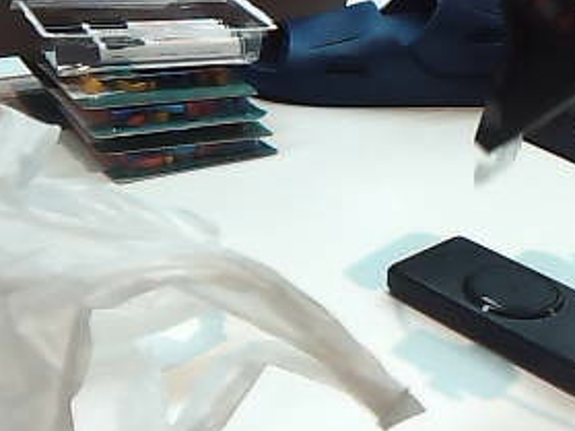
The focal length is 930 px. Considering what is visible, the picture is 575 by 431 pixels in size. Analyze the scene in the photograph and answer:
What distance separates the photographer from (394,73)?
82.5 cm

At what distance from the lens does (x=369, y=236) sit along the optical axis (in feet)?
1.997

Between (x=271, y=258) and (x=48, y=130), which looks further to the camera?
(x=271, y=258)

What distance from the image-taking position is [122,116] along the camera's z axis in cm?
68.7

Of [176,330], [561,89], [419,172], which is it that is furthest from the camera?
[419,172]

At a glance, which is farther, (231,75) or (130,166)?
(231,75)

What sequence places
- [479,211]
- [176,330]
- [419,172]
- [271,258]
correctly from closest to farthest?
[176,330]
[271,258]
[479,211]
[419,172]

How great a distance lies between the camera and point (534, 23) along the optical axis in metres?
0.388

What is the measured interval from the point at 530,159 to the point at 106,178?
325mm

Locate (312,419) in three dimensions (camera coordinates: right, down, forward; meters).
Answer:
(0.011, 0.095, 0.437)

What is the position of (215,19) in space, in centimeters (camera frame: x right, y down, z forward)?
(-5.7, -16.0, 78.9)

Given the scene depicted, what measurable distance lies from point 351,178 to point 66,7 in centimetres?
25.3

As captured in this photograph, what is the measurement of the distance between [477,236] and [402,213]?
56 mm

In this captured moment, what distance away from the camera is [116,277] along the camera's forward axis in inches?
10.10

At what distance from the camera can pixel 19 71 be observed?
2.810 ft

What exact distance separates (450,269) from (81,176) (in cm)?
27.7

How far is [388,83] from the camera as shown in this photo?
82.7 cm

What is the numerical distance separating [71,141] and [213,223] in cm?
17.1

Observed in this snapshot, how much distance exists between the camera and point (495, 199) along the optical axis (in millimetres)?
668

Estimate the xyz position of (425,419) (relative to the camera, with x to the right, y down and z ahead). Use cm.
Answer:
(6.5, 9.7, 43.7)

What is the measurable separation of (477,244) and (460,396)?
0.135 meters

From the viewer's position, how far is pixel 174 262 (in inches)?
10.25

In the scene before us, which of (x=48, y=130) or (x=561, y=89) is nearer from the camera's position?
(x=48, y=130)
